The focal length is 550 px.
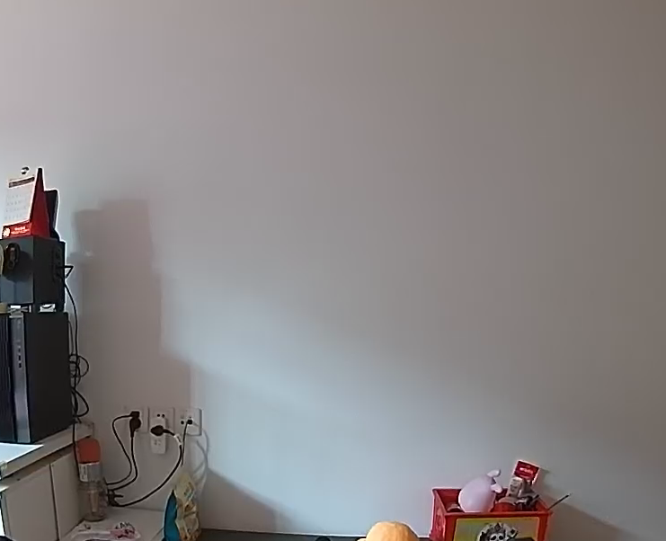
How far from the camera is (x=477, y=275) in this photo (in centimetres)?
168.1

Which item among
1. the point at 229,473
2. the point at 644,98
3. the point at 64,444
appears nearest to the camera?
the point at 64,444

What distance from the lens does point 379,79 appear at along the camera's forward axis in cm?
175.9

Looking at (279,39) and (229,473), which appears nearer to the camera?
(229,473)

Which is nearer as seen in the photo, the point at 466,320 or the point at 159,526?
the point at 159,526

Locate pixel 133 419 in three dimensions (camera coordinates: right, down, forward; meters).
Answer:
(-0.627, 0.459, 1.620)

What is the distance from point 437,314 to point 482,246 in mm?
258

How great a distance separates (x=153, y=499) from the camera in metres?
1.576

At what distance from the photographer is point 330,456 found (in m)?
1.613

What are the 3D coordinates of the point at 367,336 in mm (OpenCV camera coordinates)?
(103, 196, 1657)

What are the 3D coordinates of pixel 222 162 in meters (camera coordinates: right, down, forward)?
(-0.340, -0.352, 1.725)

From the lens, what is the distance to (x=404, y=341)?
165.6 cm

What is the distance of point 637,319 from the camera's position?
5.467 ft

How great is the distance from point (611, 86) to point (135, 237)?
5.717 feet

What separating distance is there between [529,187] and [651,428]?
2.945ft

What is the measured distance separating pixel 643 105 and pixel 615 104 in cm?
13.0

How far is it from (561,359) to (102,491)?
4.954ft

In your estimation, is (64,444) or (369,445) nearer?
(64,444)

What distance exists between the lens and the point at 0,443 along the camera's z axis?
1273mm

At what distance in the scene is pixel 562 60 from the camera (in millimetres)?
1773

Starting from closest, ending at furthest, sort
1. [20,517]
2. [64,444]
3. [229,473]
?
[20,517], [64,444], [229,473]

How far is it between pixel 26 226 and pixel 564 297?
5.401 ft

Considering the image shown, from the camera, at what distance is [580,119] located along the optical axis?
1.747 m
